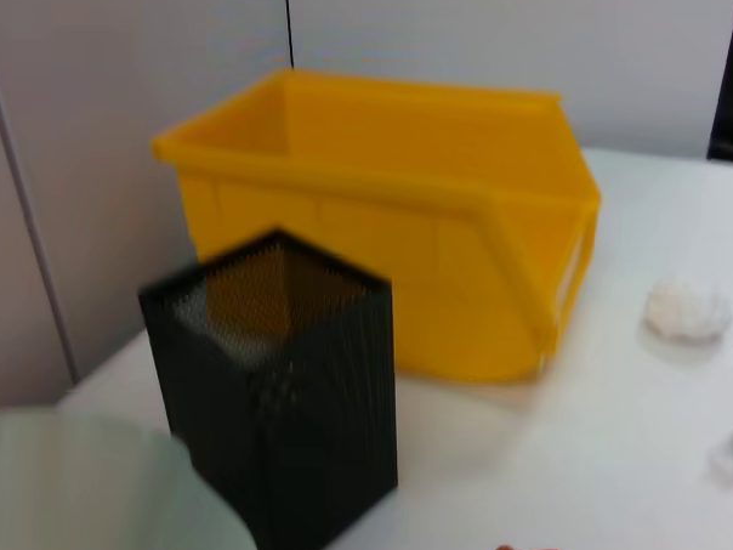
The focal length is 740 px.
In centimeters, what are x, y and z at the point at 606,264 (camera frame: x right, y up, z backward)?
(16.2, 0.7, -50.5)

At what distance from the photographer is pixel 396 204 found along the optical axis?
1.149 ft

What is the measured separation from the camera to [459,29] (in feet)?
2.284

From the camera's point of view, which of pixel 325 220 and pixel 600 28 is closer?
pixel 325 220

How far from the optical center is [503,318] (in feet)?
1.182

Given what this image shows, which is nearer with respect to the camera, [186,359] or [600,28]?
[186,359]

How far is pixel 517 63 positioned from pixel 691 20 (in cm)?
14.7

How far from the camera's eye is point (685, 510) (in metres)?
0.324

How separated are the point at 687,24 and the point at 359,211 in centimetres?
43.0

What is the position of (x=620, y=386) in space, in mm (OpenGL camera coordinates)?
(134, -59, -396)

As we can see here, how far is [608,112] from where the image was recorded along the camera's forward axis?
2.278ft

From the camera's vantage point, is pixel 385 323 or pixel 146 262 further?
pixel 146 262

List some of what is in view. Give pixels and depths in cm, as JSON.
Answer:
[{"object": "pen holder", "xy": [283, 397], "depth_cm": 25.9}, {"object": "paper ball", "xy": [688, 308], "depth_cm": 42.2}, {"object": "trash can", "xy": [386, 226], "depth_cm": 36.0}]

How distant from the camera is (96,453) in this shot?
30.7cm

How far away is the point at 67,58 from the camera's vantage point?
422mm

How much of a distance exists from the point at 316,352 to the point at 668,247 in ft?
1.139

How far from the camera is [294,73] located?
49.2 cm

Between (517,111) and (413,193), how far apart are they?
13.0 cm
